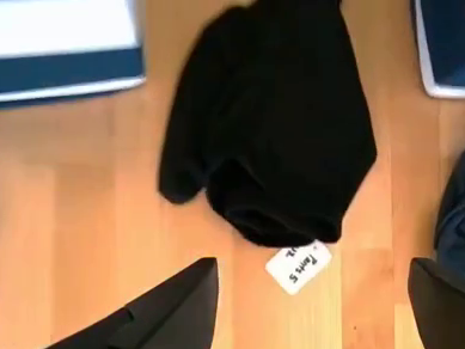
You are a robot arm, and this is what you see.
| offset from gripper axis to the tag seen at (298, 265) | right: 1 cm and down: 10 cm |
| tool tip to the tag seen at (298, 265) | 23 cm |
